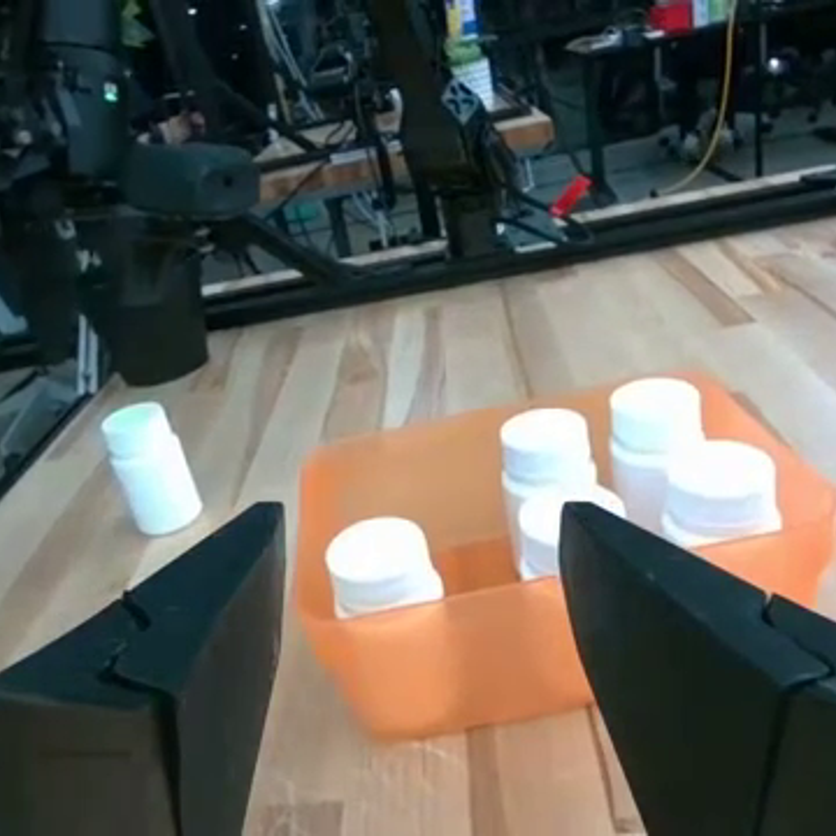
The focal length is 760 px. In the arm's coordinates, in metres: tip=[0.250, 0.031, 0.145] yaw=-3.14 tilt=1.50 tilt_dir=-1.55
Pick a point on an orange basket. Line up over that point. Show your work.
Orange basket: at (447, 665)
Going straight down, the gripper lands: below the image
Offset right in the image ≈ -0.016 m
Offset up in the image ≈ 0.104 m
Image right, in the arm's axes = (cos(yaw), sin(yaw)) = (cos(-3.14), sin(-3.14)) = (-1.000, -0.002)
Image up, in the arm's axes = (-sin(yaw), cos(yaw)) = (0.002, -1.000)
Move = offset right · image right + offset up · image up = -0.016 · (-1.000, -0.002) + 0.104 · (0.002, -1.000) = (0.016, -0.104) m
Target = tip + move = (0.250, 0.031) + (0.016, -0.104) = (0.266, -0.073) m
Length of the move = √(0.016² + (-0.104)²) = 0.105 m
Lined up already (within 0.02 m)? 0.105 ≥ 0.02, so no
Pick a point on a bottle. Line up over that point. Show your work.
Bottle: at (147, 456)
Going straight down, the gripper lands: below the image
Offset right in the image ≈ -0.167 m
Offset up in the image ≈ 0.284 m
Image right, in the arm's axes = (cos(yaw), sin(yaw)) = (cos(-3.14), sin(-3.14)) = (-1.000, -0.002)
Image up, in the arm's axes = (-sin(yaw), cos(yaw)) = (0.002, -1.000)
Move = offset right · image right + offset up · image up = -0.167 · (-1.000, -0.002) + 0.284 · (0.002, -1.000) = (0.168, -0.284) m
Target = tip + move = (0.250, 0.031) + (0.168, -0.284) = (0.418, -0.253) m
Length of the move = √(0.168² + (-0.284)²) = 0.330 m
Lined up already (within 0.02 m)? 0.330 ≥ 0.02, so no
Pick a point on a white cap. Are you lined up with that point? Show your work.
White cap: at (658, 402)
Going straight down, the gripper lands: below the image
Offset right in the image ≈ 0.079 m
Offset up in the image ≈ 0.160 m
Image right, in the arm's axes = (cos(yaw), sin(yaw)) = (cos(-3.14), sin(-3.14)) = (-1.000, -0.002)
Image up, in the arm's axes = (-sin(yaw), cos(yaw)) = (0.002, -1.000)
Move = offset right · image right + offset up · image up = 0.079 · (-1.000, -0.002) + 0.160 · (0.002, -1.000) = (-0.079, -0.160) m
Target = tip + move = (0.250, 0.031) + (-0.079, -0.160) = (0.171, -0.129) m
Length of the move = √((-0.079)² + (-0.160)²) = 0.178 m
Lined up (within 0.02 m)? 0.178 ≥ 0.02, so no
